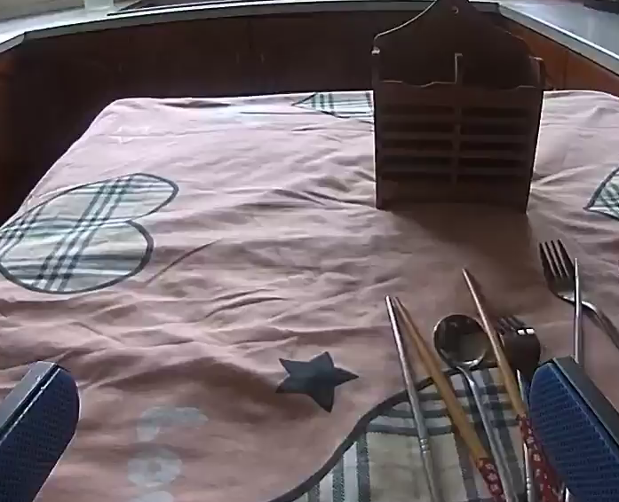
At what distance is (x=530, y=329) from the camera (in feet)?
1.073

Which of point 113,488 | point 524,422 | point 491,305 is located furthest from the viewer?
point 491,305

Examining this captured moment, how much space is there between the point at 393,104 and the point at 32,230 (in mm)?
343

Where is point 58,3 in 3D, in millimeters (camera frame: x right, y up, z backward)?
(-1005, 972, -1861)

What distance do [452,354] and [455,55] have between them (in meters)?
0.280

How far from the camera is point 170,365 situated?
0.313 meters

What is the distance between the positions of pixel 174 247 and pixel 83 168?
22.5 cm

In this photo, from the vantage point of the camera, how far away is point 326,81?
4.957ft

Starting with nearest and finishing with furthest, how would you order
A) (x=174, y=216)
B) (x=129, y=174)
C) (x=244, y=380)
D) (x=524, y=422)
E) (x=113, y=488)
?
(x=113, y=488)
(x=524, y=422)
(x=244, y=380)
(x=174, y=216)
(x=129, y=174)

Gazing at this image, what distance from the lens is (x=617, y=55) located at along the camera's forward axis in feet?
2.660

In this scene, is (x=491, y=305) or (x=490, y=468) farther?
(x=491, y=305)

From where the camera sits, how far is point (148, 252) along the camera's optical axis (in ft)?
1.392

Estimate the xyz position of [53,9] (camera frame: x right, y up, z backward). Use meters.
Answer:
(-1.030, 0.954, -1.876)

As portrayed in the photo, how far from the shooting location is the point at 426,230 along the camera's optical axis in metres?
0.447

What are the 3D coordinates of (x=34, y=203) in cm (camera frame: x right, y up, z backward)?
(-28.0, 4.4, -50.8)

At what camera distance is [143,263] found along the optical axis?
41.3 centimetres

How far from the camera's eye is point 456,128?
44.0 centimetres

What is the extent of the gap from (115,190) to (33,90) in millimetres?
1257

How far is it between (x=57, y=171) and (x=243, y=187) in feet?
0.769

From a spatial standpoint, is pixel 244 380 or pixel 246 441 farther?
pixel 244 380

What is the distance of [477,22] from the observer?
1.468 feet

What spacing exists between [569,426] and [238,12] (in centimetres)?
149.3

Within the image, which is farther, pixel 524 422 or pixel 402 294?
pixel 402 294
